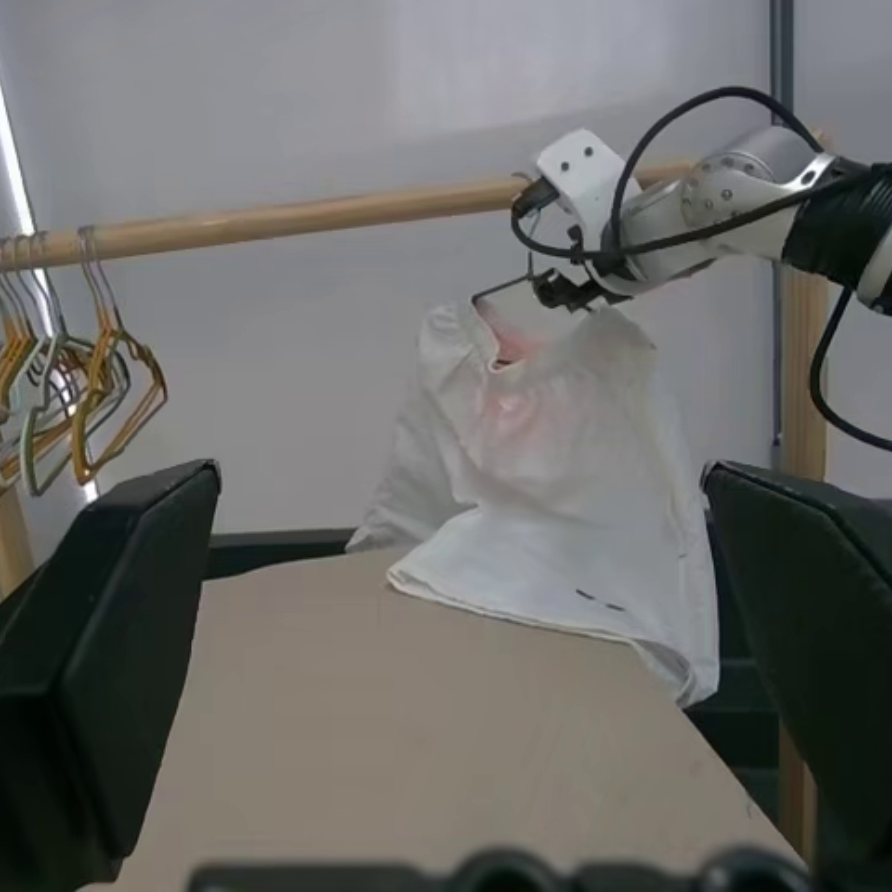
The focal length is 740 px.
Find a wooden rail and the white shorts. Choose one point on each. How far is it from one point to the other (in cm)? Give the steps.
Wooden rail: at (298, 218), depth ≈ 61.5 cm
White shorts: at (569, 493), depth ≈ 62.8 cm
Offset across the image ≈ 32.8 cm
Depth offset = 62.8 − 61.5 = 1.3 cm
Distance = √(offset across the image² + depth offset²) = √(32.8² + 1.3²) = 32.8 cm
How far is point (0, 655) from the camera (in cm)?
6.3
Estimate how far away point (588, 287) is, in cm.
52.2
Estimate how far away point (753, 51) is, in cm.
87.5
